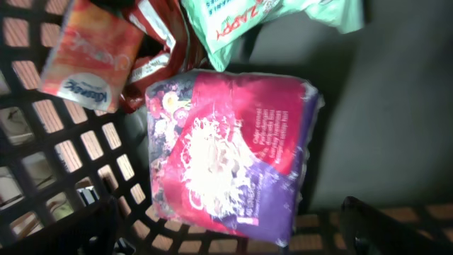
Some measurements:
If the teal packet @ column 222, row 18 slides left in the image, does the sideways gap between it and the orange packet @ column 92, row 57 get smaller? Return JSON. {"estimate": "yes"}
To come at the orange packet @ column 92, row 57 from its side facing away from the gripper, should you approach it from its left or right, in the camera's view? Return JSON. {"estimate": "left"}
